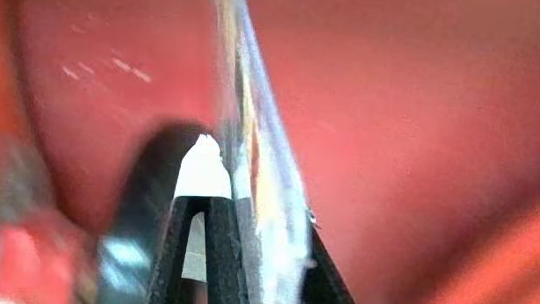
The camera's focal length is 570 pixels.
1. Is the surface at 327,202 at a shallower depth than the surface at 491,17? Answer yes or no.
no
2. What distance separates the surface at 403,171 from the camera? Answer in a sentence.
The surface at 403,171 has a depth from the camera of 24.9 cm.
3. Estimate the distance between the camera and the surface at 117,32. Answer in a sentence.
The image puts the surface at 117,32 at a depth of 23.4 cm.
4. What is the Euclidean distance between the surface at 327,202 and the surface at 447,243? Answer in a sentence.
The distance from the surface at 327,202 to the surface at 447,243 is 5.6 cm.
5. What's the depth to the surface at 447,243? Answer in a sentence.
The estimated depth of the surface at 447,243 from the camera is 26.3 cm.
